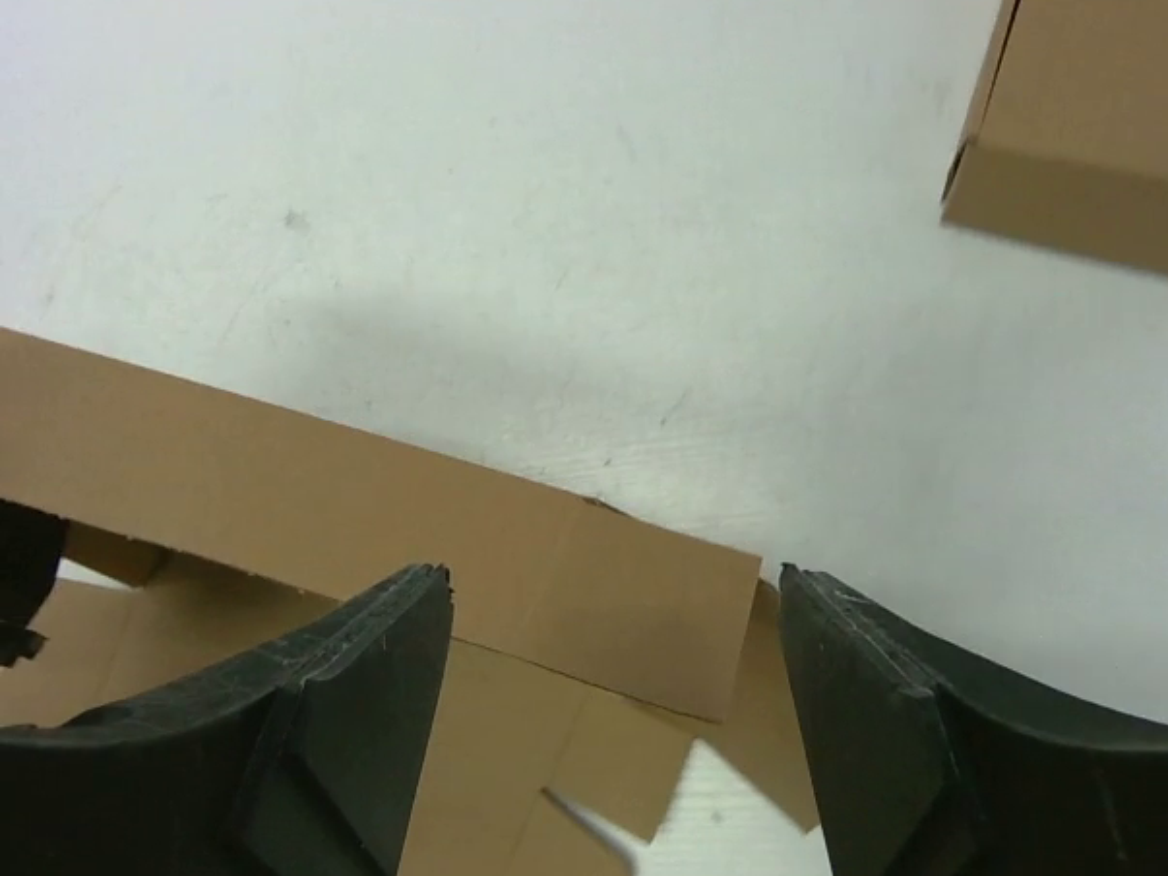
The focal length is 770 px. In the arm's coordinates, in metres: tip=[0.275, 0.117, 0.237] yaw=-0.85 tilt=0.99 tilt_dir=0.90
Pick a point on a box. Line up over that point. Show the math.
Box: at (239, 510)
Where the gripper would land: (675, 537)
Gap right in the picture ≈ -0.130 m
Gap up in the picture ≈ 0.008 m
Picture right, in the arm's axes = (cos(yaw), sin(yaw)) = (cos(-0.85), sin(-0.85)) = (0.660, -0.751)
Picture up, in the arm's axes = (-sin(yaw), cos(yaw)) = (0.751, 0.660)
Move = gap right * picture right + gap up * picture up = -0.130 * (0.660, -0.751) + 0.008 * (0.751, 0.660) = (-0.080, 0.103) m
Target = tip + move = (0.275, 0.117) + (-0.080, 0.103) = (0.195, 0.220) m
Distance to move = sqrt((-0.080)^2 + 0.103^2) = 0.130 m
Lined up to begin with (within 0.02 m)? 0.130 >= 0.02, so no
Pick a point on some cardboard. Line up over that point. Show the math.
Cardboard: at (1099, 146)
Where the gripper would land: (675, 537)
Gap right in the picture ≈ 0.157 m
Gap up in the picture ≈ 0.156 m
Picture right, in the arm's axes = (cos(yaw), sin(yaw)) = (cos(-0.85), sin(-0.85)) = (0.660, -0.751)
Picture up, in the arm's axes = (-sin(yaw), cos(yaw)) = (0.751, 0.660)
Move = gap right * picture right + gap up * picture up = 0.157 * (0.660, -0.751) + 0.156 * (0.751, 0.660) = (0.221, -0.015) m
Target = tip + move = (0.275, 0.117) + (0.221, -0.015) = (0.496, 0.102) m
Distance to move = sqrt(0.221^2 + (-0.015)^2) = 0.222 m
Lined up to begin with (within 0.02 m)? 0.222 >= 0.02, so no
